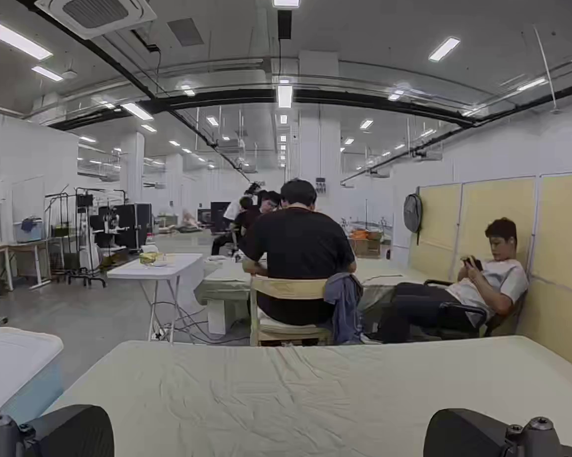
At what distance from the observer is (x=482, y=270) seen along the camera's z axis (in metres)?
1.529

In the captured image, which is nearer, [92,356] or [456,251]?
[92,356]

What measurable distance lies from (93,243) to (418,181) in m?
5.493

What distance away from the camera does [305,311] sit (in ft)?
4.469

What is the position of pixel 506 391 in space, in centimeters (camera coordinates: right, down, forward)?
(77.1, 51.6, 65.5)

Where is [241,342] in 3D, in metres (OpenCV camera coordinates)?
(-0.349, 0.900, 2.076)

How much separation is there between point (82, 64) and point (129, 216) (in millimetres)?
4326

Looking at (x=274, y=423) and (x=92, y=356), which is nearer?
(x=274, y=423)

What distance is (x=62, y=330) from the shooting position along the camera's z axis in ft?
6.559

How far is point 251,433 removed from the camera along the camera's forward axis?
1.861 feet

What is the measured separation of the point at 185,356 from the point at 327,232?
85.5 centimetres

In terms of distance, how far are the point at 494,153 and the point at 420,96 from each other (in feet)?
8.717

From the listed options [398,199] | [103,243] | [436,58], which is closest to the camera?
[398,199]

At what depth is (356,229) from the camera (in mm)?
7129

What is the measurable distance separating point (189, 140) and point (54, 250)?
4.815 metres

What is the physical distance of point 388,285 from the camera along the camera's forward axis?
2057 mm

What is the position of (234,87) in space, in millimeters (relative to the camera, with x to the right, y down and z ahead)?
(-1143, -3333, 6087)

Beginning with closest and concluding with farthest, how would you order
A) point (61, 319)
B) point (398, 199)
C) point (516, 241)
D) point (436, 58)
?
point (516, 241) → point (61, 319) → point (398, 199) → point (436, 58)

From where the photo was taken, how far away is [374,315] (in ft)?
6.815

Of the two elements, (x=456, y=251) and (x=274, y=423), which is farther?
(x=456, y=251)

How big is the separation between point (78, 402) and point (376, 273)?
240.7cm

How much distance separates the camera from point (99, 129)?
6560 mm

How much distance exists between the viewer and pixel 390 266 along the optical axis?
287.0cm
